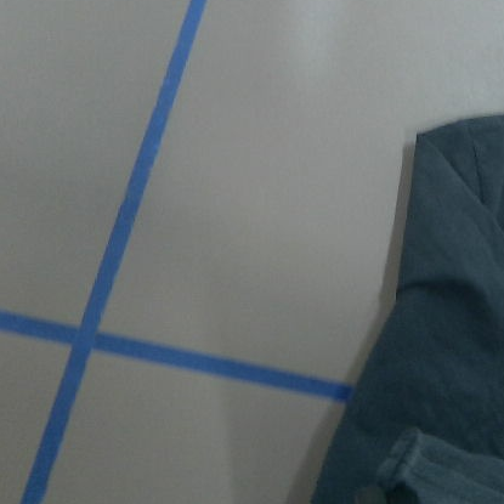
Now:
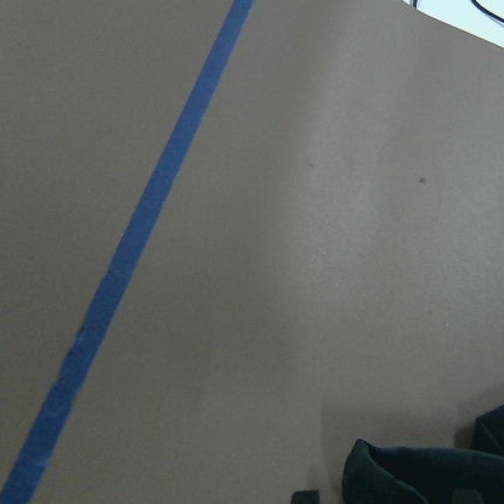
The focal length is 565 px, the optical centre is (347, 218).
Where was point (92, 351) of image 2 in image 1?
[172, 88]
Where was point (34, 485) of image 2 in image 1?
[149, 157]
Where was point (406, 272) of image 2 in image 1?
[369, 47]
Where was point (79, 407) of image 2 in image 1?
[168, 118]
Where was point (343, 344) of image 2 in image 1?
[327, 89]
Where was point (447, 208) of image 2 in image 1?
[398, 6]
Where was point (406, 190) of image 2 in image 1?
out of view
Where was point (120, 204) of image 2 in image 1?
[176, 3]
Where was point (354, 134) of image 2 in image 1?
out of view
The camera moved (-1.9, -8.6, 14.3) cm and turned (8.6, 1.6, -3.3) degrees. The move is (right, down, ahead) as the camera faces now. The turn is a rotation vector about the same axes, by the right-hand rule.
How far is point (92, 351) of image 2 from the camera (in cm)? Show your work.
Match in image 1: (172, 88)
Lens distortion: small
Corrected for the turn = (172, 88) rotated by (-8.6, -1.6, 3.3) degrees = (164, 164)
Parallax in y = 164 - 351 = -187 px
Pixels from centre = 164 - 218 = -54 px
Depth = (focal length · move down - pixels from centre · move ahead) / parallax = (565 · (-8.6) - (-54) · 14.3) / (-187) = (-4859 - (-772.2)) / (-187) = -4086.8 / (-187) = 21.9 cm
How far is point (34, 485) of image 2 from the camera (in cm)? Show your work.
Match in image 1: (149, 157)
Lens distortion: small
Corrected for the turn = (149, 157) rotated by (-8.6, -1.6, 3.3) degrees = (134, 230)
Parallax in y = 230 - 485 = -255 px
Pixels from centre = 230 - 218 = 12 px
Depth = (focal length · move down - pixels from centre · move ahead) / parallax = (565 · (-8.6) - 12 · 14.3) / (-255) = (-4859 - 171.6) / (-255) = -5030.6 / (-255) = 19.7 cm
